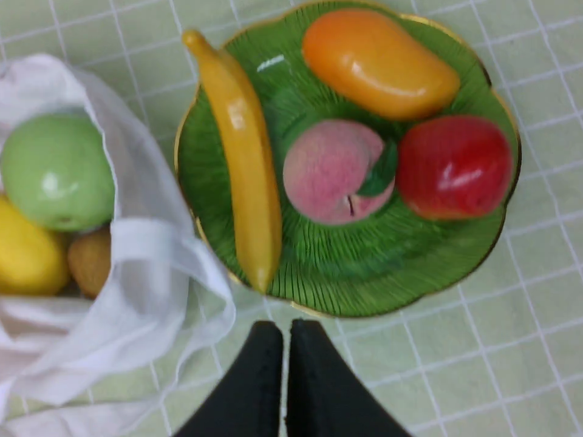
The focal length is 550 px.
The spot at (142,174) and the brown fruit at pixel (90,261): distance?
About 6.6 centimeters.
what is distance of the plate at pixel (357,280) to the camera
About 41.6 centimeters.
